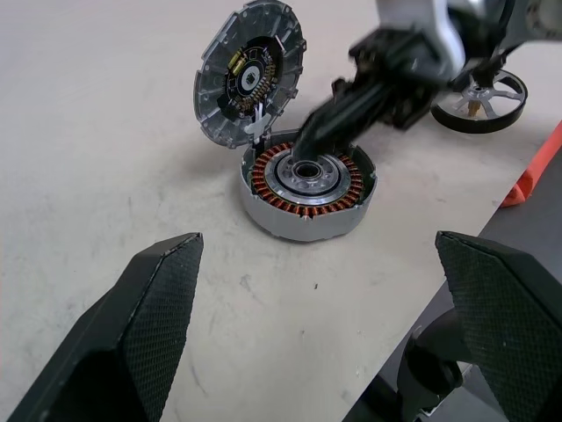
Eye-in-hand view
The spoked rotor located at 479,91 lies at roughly 0.316 m from the camera.
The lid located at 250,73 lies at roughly 0.202 m from the camera.
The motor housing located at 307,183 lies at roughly 0.228 m from the camera.
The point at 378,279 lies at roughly 0.211 m from the camera.
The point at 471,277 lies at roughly 0.086 m from the camera.
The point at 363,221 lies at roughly 0.241 m from the camera.
